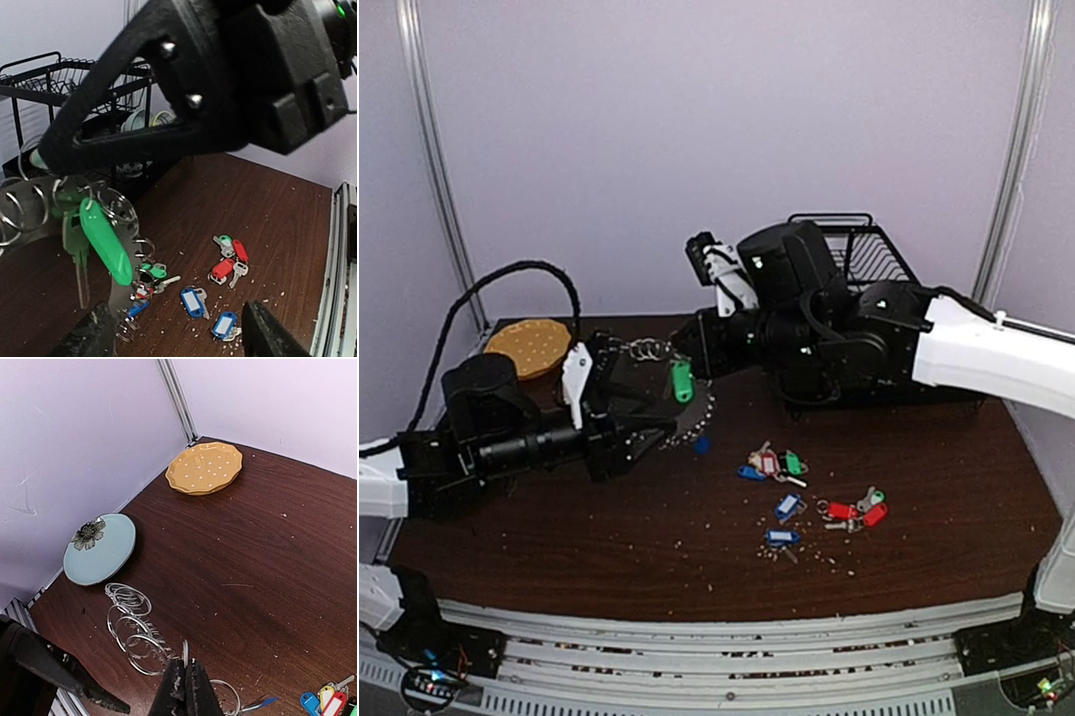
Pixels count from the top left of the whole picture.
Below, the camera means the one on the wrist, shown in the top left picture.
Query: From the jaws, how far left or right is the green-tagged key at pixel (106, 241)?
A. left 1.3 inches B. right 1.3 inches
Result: A
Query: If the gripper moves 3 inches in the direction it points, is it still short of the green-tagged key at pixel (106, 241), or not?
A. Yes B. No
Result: B
